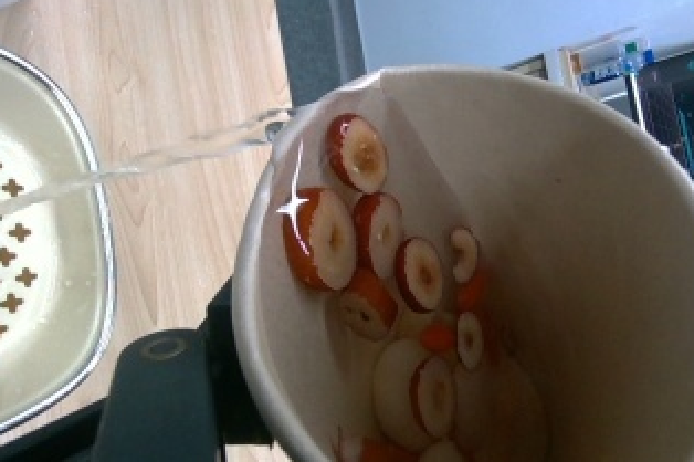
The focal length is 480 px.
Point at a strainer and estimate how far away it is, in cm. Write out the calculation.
Pixel: (27, 261)
Edges: (29, 65), (29, 414)
Apparent size = 414 - 65 = 349 px
Physical size: about 13.0 cm
Distance from the camera = focal length * physical size / apparent size = 480 * 13.0 / 349 = 17.9 cm
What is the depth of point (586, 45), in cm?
133.2
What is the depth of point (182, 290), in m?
0.365
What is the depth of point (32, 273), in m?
0.196
